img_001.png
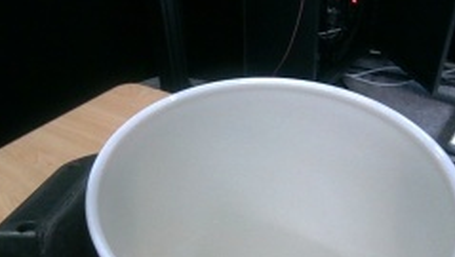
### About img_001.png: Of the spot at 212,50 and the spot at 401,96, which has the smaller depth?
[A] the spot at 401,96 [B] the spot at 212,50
[B]

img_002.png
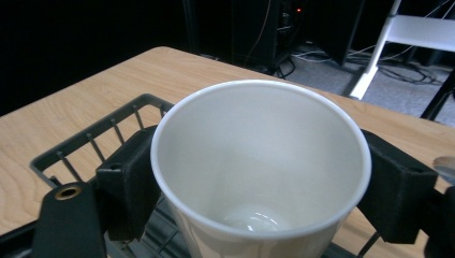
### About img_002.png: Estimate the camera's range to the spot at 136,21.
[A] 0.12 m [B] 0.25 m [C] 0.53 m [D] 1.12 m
[D]

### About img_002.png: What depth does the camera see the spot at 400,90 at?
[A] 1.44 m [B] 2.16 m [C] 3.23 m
[A]

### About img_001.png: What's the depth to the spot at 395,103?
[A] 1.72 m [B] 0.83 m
[A]

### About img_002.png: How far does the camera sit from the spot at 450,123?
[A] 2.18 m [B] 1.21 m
[B]

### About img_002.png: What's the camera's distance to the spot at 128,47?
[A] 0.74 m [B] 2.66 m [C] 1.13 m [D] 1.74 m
[C]

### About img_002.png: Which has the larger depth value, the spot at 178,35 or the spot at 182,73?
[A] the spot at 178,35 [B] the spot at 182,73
[A]

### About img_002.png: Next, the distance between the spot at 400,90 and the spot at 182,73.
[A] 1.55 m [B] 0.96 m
[A]

